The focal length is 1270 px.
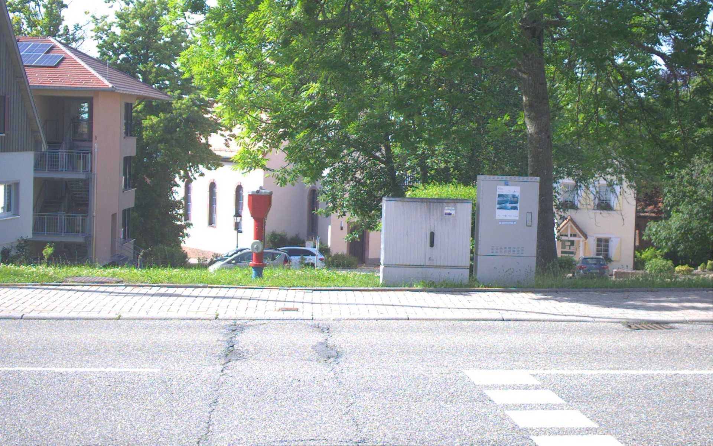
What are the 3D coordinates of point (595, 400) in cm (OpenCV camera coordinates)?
(170, 128, 900)

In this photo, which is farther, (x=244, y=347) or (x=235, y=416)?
(x=244, y=347)

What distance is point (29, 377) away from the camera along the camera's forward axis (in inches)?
378

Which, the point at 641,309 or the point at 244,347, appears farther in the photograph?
the point at 641,309

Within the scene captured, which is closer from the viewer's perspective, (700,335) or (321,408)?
(321,408)

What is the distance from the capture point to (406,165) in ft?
89.0

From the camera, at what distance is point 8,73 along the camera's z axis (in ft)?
146

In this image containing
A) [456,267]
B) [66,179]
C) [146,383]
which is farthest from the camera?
[66,179]

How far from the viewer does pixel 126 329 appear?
12.6m

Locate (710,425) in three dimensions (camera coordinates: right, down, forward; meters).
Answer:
(2.29, 1.32, 8.18)

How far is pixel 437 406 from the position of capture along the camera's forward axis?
8.76 metres

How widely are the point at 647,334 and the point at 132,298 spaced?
5791 millimetres

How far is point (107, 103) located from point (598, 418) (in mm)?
56516

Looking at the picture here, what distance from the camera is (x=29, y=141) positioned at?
4676 cm

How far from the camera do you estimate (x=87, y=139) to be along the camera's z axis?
6623 centimetres

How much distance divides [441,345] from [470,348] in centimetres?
27

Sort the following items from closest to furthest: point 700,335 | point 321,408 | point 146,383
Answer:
point 321,408 < point 146,383 < point 700,335

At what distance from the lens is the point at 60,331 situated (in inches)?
486

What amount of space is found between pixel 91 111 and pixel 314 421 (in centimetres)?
6261

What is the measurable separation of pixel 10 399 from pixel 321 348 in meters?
3.34

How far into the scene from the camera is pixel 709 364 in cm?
1077

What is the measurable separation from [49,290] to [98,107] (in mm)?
54897

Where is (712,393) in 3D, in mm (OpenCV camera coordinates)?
(2624, 1274, 9332)
